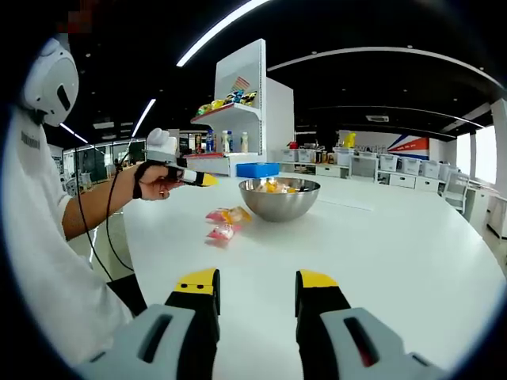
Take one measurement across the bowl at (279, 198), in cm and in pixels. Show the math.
Actual span ≈ 15.8 cm
Edges: (243, 199), (315, 199)
Apparent span = 315 − 243 = 72 px
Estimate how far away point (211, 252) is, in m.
0.27
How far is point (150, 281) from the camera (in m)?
0.17
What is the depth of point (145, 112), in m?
3.93
